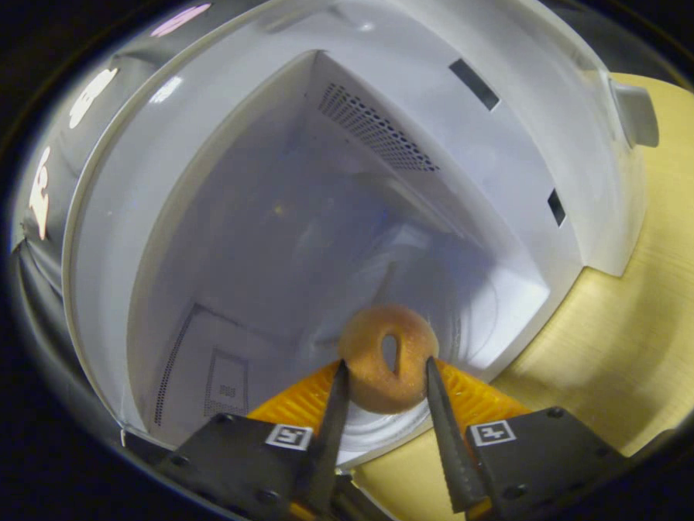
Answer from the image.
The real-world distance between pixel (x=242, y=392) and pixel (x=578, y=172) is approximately 33.3 centimetres.
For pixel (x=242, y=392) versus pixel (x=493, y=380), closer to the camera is pixel (x=493, y=380).
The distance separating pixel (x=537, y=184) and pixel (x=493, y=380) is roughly 16.1 centimetres.
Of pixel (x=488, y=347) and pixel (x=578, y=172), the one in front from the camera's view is pixel (x=578, y=172).
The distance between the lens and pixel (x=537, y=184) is 8.0 centimetres.
